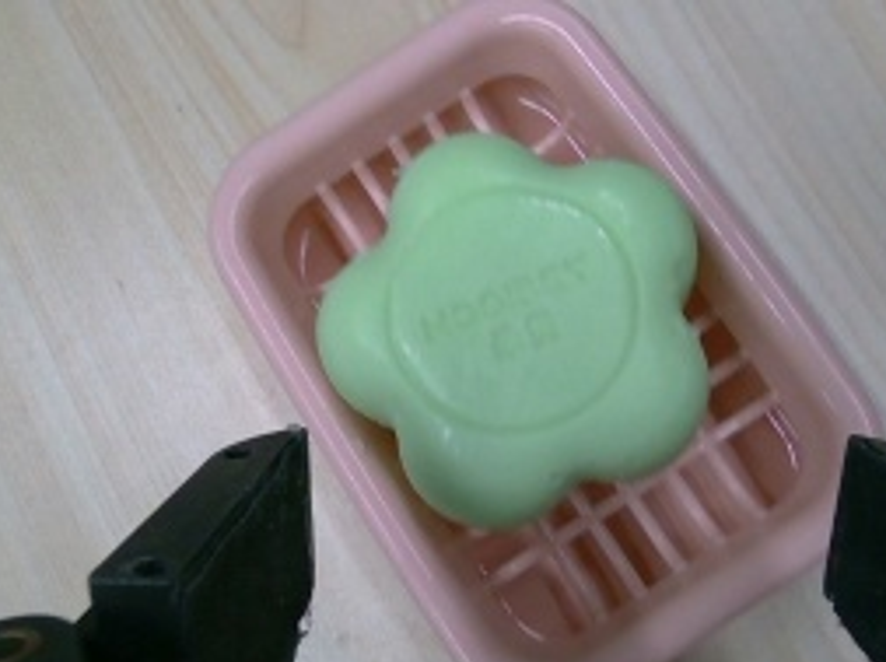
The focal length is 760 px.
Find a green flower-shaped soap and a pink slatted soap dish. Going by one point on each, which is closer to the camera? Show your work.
Green flower-shaped soap: pixel (520, 327), depth ≈ 11.8 cm
Pink slatted soap dish: pixel (786, 474), depth ≈ 14.5 cm
Depths: 11.8 < 14.5
Closer to the camera: green flower-shaped soap
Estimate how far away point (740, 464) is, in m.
0.15
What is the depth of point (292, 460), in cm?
8.9
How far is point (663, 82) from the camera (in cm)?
17.2
